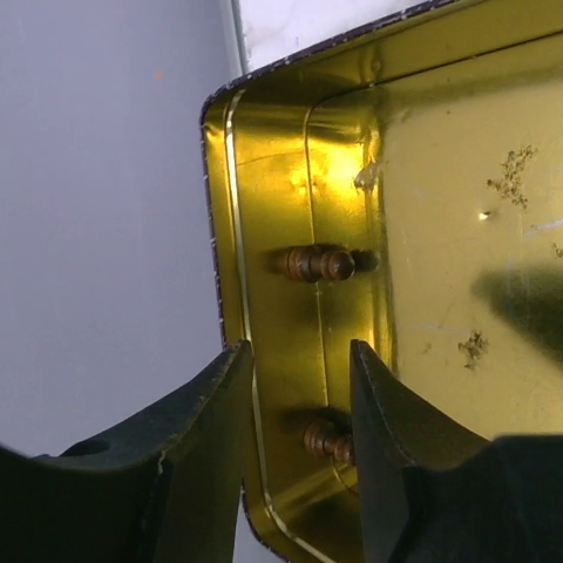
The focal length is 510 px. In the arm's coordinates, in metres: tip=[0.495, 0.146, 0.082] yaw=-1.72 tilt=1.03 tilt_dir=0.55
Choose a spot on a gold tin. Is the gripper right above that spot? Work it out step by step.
Gold tin: pixel (545, 153)
Going straight down, the gripper lands at: (414, 323)
Gap right in the picture ≈ 0.046 m
Gap up in the picture ≈ 0.056 m
Picture right, in the arm's axes = (cos(yaw), sin(yaw)) = (cos(-1.72), sin(-1.72)) = (-0.149, -0.989)
Picture up, in the arm's axes = (-sin(yaw), cos(yaw)) = (0.989, -0.149)
Move = gap right × picture right + gap up × picture up = 0.046 × (-0.149, -0.989) + 0.056 × (0.989, -0.149) = (0.049, -0.054) m
New position = tip + move = (0.495, 0.146) + (0.049, -0.054) = (0.544, 0.092) m
Distance to move = √(0.049² + (-0.054)²) = 0.073 m
Lined up (within 0.02 m)? 0.073 ≥ 0.02, so no
